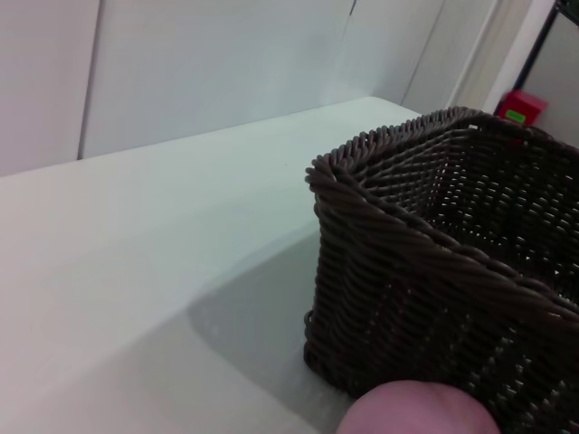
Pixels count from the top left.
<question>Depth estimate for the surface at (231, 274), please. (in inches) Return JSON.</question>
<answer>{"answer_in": 15.7}</answer>
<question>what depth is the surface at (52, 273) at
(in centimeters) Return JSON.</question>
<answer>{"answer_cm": 34.5}</answer>
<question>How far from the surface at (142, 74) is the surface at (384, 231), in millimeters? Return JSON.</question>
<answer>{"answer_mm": 303}</answer>
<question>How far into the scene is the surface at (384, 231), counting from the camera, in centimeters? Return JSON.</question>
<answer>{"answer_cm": 25.8}</answer>
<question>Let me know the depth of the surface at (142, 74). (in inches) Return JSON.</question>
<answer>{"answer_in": 18.7}</answer>
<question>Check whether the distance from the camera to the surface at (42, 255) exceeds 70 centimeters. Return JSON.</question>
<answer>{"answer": false}</answer>
